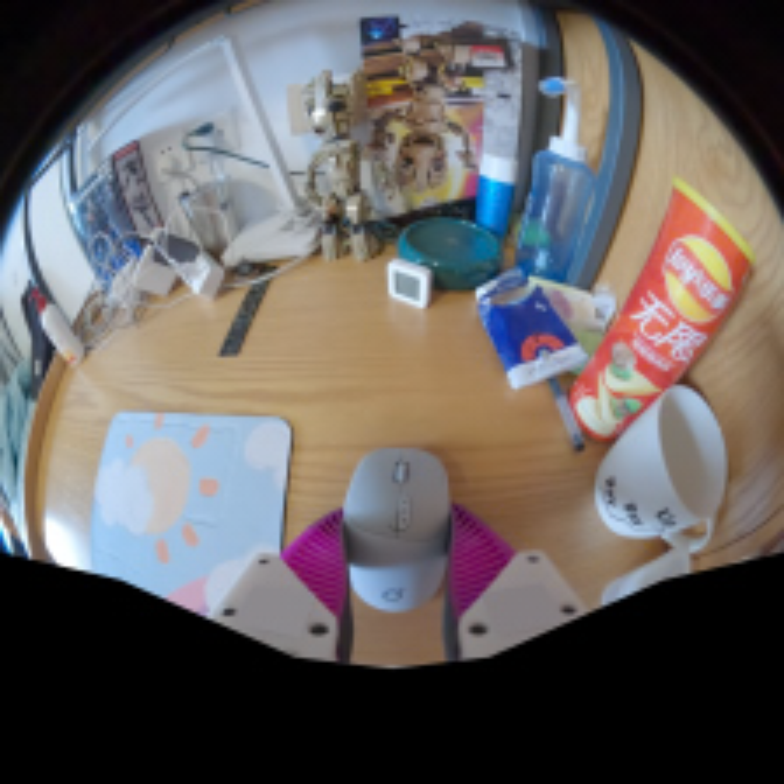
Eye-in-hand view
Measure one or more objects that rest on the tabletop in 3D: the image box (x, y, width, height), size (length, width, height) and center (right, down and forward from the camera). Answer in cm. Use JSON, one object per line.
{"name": "blue snack packet", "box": [476, 266, 112, 122], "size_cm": [12.1, 7.2, 3.1], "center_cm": [12.0, -6.0, 26.3]}

